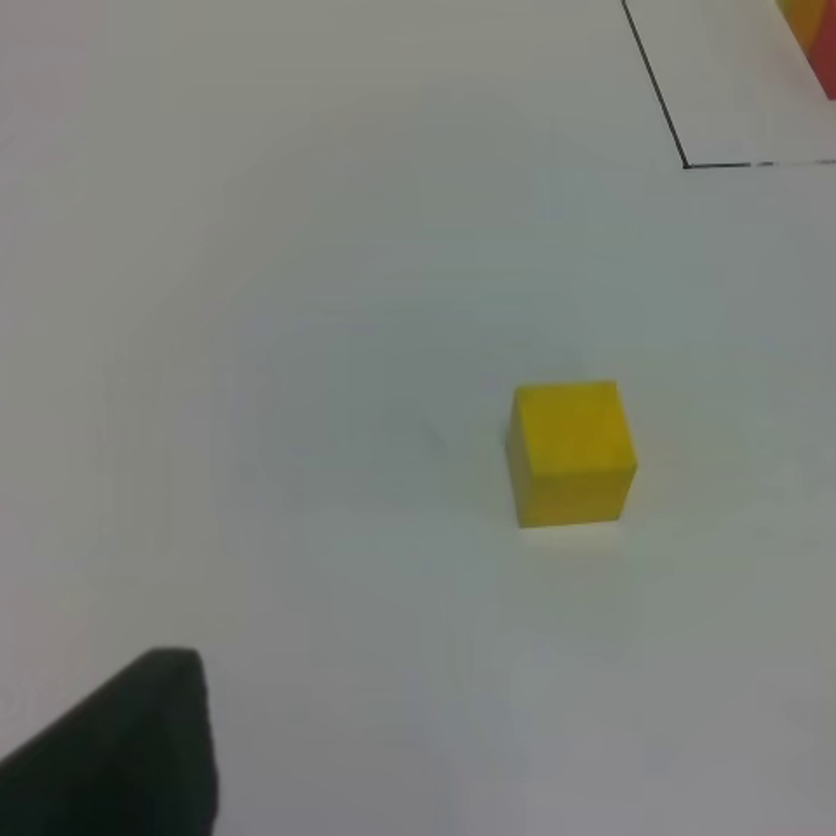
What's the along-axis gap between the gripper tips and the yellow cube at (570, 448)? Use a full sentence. In the gripper's forward direction, the gap from the tips to the yellow cube at (570, 448) measures 9.4in.
